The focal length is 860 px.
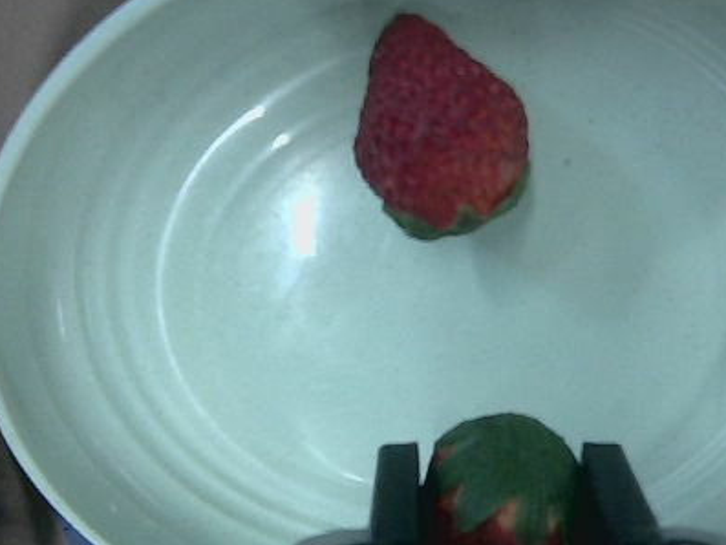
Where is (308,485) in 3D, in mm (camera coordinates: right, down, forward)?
(-14, 55, 222)

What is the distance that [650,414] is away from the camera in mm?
204

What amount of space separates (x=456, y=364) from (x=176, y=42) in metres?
0.096

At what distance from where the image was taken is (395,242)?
0.590ft

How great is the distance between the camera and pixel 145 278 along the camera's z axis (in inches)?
7.19

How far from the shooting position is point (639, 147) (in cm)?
16.3

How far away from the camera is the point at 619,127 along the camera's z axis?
16.1cm

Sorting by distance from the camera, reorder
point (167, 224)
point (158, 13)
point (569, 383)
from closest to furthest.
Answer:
point (158, 13) → point (167, 224) → point (569, 383)

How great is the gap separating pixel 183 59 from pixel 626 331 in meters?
0.111

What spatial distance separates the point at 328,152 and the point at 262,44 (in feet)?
0.089

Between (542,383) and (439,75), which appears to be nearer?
(439,75)

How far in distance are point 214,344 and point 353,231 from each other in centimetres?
4.4

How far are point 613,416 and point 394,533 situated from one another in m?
0.102

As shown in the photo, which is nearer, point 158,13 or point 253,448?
point 158,13

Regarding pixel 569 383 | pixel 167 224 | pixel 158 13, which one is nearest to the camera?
pixel 158 13

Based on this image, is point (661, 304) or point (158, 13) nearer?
point (158, 13)

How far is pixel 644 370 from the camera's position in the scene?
7.72 inches

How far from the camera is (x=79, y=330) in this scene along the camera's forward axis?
0.604 feet

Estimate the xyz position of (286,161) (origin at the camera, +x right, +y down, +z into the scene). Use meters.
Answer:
(-0.015, -0.021, 0.168)

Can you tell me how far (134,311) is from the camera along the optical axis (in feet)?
0.613

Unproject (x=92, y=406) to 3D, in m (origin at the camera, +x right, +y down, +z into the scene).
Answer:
(-0.060, 0.030, 0.195)

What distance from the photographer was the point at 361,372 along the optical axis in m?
0.201

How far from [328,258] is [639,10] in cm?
7.9
